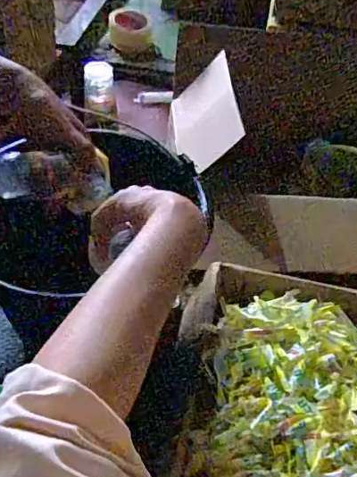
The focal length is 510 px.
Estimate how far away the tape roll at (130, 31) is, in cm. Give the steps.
Edge pixels: (130, 8), (130, 55)
Actual size: about 10.8 cm
Size in pixels = 55 - 8 = 47 px
Depth = focal length * actual size / size in pixels = 510 * 10.8 / 47 = 117.2 cm
